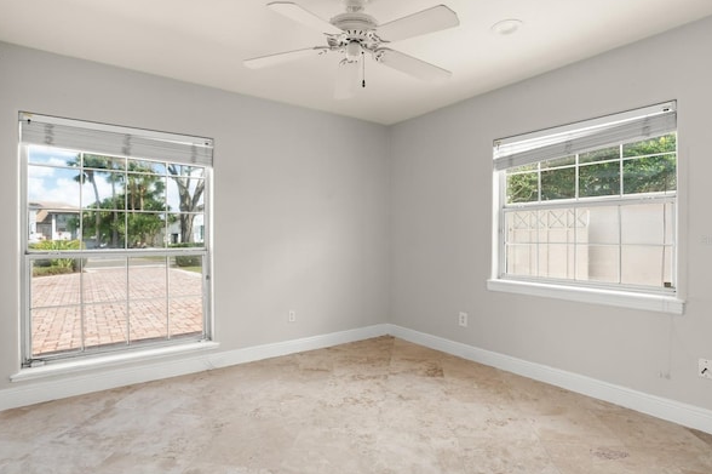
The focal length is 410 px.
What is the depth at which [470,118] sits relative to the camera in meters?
3.88

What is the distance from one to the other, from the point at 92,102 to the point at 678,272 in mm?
4199

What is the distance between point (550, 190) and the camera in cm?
339

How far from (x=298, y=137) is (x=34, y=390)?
295cm

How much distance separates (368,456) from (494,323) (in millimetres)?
1932

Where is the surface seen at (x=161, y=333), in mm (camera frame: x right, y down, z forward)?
(-1646, 821, 3501)

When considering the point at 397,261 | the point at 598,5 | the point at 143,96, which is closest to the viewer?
the point at 598,5

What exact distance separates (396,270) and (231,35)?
9.80 ft

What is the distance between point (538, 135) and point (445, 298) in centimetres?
176

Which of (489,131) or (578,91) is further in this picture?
(489,131)

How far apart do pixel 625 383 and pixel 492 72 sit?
8.02 feet

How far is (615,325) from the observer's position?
9.37 feet

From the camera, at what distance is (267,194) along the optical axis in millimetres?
3965

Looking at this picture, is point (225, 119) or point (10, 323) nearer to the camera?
point (10, 323)

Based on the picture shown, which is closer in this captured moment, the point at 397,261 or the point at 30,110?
the point at 30,110

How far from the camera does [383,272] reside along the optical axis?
4.84 meters

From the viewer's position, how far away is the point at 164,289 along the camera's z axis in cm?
350

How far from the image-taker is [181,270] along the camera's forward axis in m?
3.59

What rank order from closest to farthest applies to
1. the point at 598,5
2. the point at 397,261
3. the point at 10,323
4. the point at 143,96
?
the point at 598,5
the point at 10,323
the point at 143,96
the point at 397,261

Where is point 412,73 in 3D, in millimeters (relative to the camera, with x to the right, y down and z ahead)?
(335, -972, 2465)

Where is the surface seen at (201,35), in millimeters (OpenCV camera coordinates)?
(-1002, -1304, 2696)

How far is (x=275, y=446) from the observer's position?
2278mm

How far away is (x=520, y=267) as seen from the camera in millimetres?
3627
